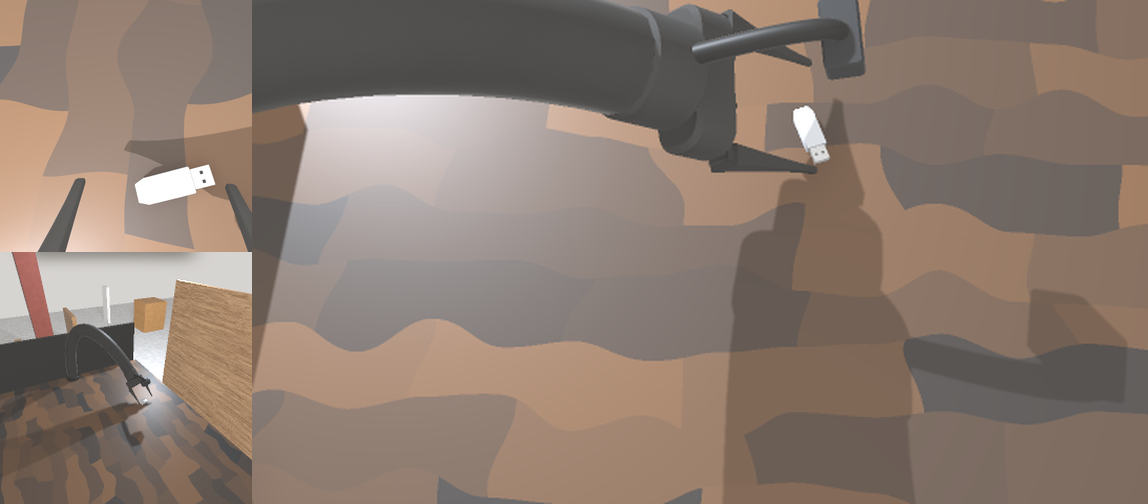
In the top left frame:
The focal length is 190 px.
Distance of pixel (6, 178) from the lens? 15.5cm
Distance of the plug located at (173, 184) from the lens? 11.5cm
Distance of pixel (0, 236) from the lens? 14.6cm
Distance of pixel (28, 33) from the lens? 18.3cm
